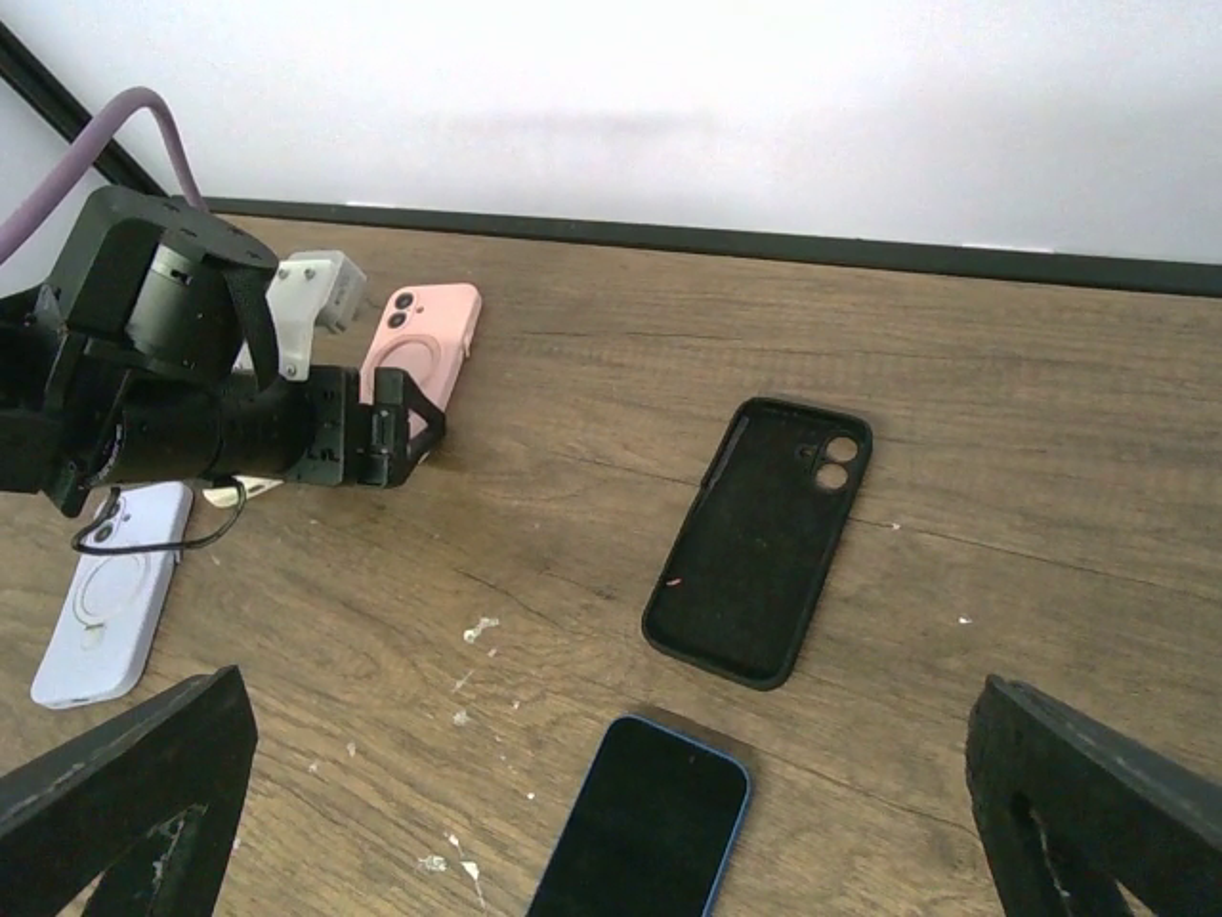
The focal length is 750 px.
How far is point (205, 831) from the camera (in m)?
0.085
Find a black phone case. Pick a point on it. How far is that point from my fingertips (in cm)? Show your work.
Where the fingertips would meet: pixel (619, 727), depth ≈ 9.5 cm
Black phone case: pixel (739, 583), depth ≈ 37.0 cm
Ahead = object depth - fingertip depth = 37.0 - 9.5 = 27.5 cm
Right of the fingertips ≈ 6.4 cm
Down from the fingertips ≈ 2.8 cm
Total distance = √(ahead² + right² + down²) = √(27.5² + 6.4² + 2.8²) = 28.4 cm
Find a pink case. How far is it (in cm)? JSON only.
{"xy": [426, 325], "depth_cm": 53.5}
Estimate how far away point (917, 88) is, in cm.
39.0
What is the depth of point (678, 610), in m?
0.372
